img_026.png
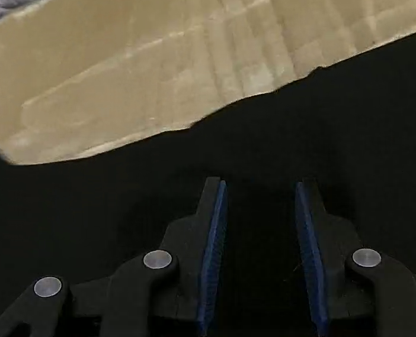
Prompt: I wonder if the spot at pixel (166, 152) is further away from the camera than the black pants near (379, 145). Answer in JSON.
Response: {"answer": true}

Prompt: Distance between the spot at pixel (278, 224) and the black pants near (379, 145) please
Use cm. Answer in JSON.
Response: {"answer_cm": 4.4}

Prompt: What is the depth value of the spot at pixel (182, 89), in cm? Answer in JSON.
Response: {"answer_cm": 21.4}

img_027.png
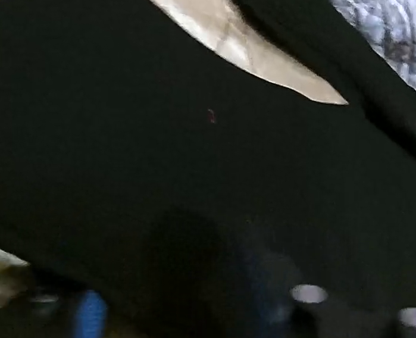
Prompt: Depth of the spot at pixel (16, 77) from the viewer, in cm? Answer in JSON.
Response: {"answer_cm": 11.2}

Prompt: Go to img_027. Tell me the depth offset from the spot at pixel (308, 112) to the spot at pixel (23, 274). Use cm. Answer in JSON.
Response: {"answer_cm": -11.6}

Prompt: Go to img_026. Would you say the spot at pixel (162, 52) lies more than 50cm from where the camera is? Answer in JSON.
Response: {"answer": false}

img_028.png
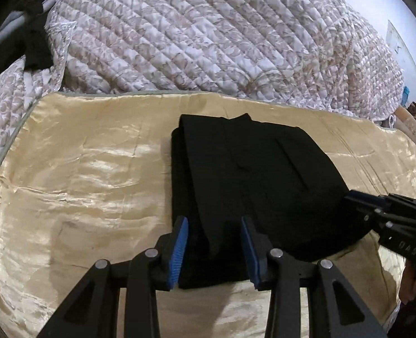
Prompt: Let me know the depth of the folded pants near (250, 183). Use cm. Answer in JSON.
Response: {"answer_cm": 15.4}

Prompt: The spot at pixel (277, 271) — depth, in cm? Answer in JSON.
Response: {"answer_cm": 6.2}

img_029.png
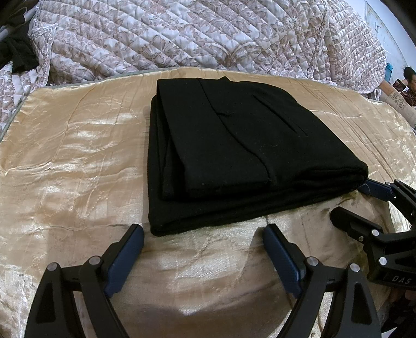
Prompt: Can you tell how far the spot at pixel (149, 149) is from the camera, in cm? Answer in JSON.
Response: {"answer_cm": 13.8}

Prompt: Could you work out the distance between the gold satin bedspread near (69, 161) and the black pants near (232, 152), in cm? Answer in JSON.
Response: {"answer_cm": 17.7}

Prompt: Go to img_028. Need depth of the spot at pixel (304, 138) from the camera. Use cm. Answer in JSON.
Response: {"answer_cm": 22.4}

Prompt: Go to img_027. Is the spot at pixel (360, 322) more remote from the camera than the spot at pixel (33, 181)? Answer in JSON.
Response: {"answer": false}

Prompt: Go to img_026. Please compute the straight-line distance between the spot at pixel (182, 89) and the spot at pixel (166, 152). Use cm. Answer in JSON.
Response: {"answer_cm": 6.7}

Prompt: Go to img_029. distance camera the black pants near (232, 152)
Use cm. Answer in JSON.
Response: {"answer_cm": 11.1}

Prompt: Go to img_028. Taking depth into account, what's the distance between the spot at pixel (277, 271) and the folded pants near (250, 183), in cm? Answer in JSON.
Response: {"answer_cm": 9.8}

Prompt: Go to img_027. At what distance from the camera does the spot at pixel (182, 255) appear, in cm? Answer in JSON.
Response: {"answer_cm": 12.1}

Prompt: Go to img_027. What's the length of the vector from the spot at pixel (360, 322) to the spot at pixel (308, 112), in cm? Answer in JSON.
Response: {"answer_cm": 15.4}

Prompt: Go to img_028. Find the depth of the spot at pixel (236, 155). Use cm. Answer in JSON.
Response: {"answer_cm": 17.7}

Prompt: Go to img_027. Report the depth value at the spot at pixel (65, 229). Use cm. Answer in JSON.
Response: {"answer_cm": 10.0}

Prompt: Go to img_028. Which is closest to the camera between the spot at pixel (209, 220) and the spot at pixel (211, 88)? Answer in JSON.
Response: {"answer": "spot at pixel (209, 220)"}

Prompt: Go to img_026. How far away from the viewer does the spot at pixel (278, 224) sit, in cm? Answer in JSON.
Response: {"answer_cm": 12.2}

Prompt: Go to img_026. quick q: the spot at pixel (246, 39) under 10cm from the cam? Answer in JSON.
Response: {"answer": false}

